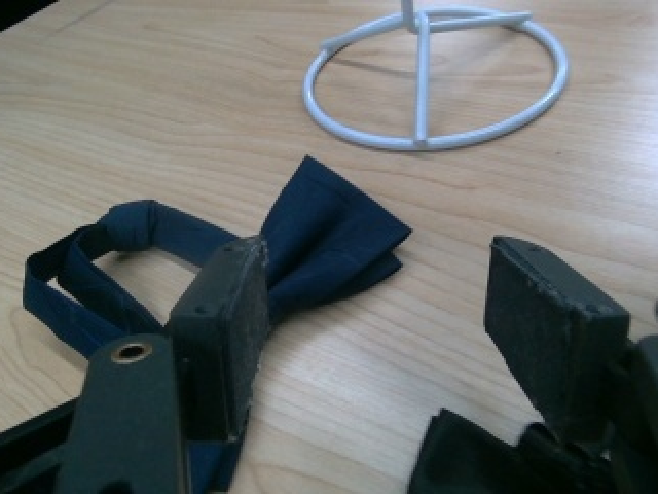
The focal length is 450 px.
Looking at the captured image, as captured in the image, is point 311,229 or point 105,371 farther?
point 311,229

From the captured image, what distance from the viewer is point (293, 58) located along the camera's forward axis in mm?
278

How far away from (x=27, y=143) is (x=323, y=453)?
0.263 meters

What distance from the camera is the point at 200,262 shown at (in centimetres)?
17.8

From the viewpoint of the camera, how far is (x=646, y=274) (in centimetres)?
14.0

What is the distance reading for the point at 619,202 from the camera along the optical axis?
0.160 metres

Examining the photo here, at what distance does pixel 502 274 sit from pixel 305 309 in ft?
0.262

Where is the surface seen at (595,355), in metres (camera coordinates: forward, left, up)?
(0.069, -0.042, -0.017)

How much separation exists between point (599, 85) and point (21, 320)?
0.891 feet

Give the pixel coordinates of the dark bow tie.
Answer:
[323, 231]

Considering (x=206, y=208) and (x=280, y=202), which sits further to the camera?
(x=206, y=208)

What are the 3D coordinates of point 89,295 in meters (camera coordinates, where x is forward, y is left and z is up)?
(0.166, 0.088, -0.018)

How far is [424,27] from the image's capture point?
211 millimetres

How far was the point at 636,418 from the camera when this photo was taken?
0.211ft

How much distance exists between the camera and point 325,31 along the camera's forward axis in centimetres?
29.3

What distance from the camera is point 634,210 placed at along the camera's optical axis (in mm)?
156

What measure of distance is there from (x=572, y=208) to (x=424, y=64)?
0.094 meters

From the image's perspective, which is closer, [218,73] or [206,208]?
[206,208]
